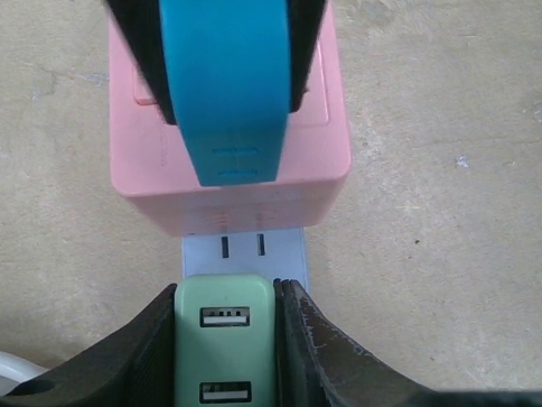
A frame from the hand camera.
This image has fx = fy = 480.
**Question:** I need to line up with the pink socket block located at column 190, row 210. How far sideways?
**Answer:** 12 millimeters left

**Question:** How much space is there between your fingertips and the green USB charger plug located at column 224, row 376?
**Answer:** 35 millimeters

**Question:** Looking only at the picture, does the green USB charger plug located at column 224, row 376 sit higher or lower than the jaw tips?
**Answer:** lower

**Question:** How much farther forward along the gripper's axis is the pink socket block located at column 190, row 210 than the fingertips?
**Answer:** 7 millimeters

